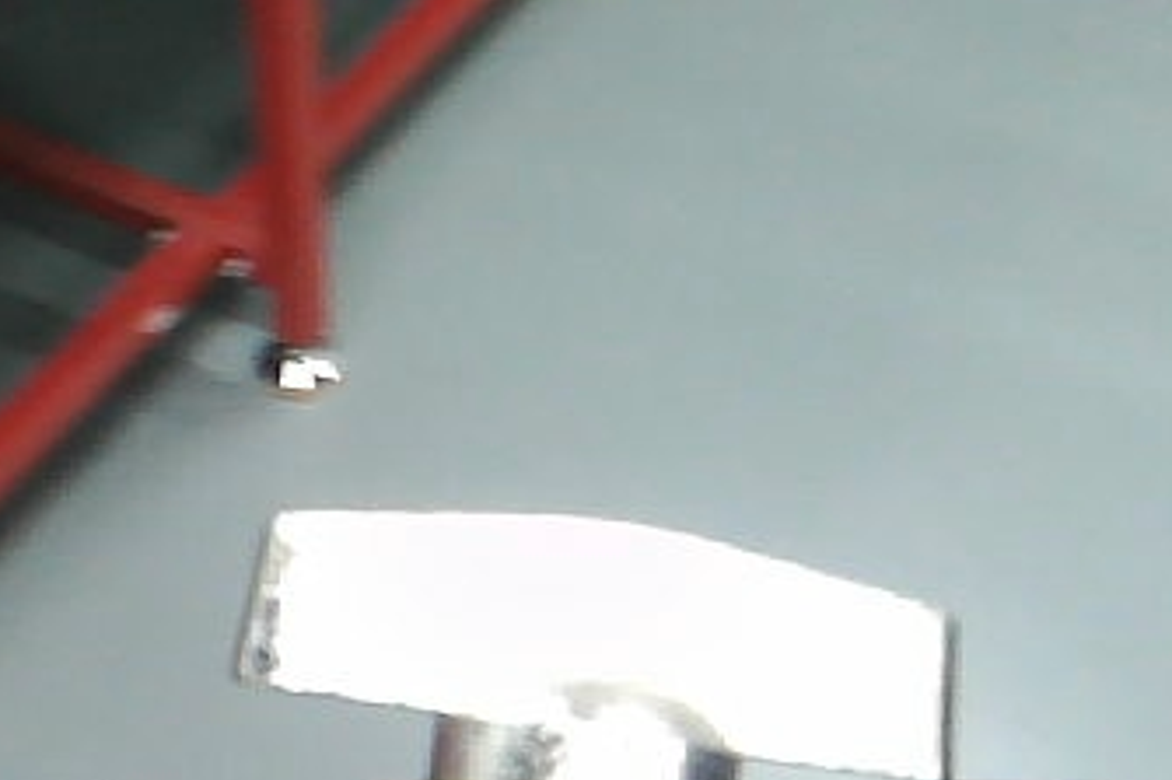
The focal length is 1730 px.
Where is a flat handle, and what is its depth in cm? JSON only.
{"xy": [610, 641], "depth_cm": 20.8}
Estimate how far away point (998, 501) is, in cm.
150.4
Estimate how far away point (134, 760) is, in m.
1.282
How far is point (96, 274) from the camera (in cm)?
171.8
